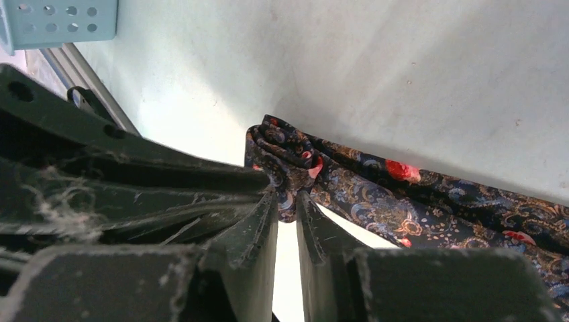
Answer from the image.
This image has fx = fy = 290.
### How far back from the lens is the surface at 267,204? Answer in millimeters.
123 millimeters.

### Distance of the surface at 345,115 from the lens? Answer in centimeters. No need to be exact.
16 centimeters.

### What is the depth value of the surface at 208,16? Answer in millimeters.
200 millimeters.

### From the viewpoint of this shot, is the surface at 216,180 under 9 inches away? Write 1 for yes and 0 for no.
1

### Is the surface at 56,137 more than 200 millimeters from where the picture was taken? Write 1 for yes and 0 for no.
0

